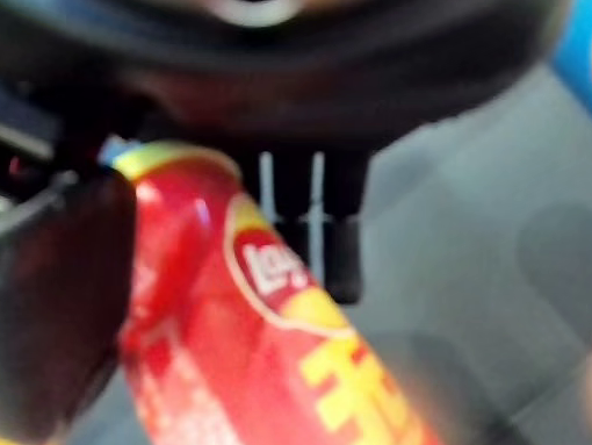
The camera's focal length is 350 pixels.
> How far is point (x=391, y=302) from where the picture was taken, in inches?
Estimated at 10.3 in.
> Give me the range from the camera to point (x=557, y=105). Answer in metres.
Depth: 0.270 m.
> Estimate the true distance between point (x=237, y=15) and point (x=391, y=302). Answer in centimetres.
Close to 24.5 cm.
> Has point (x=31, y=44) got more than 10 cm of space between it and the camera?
No
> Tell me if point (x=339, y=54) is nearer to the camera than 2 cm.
No
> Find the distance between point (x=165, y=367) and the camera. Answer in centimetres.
The depth is 7.8 cm.
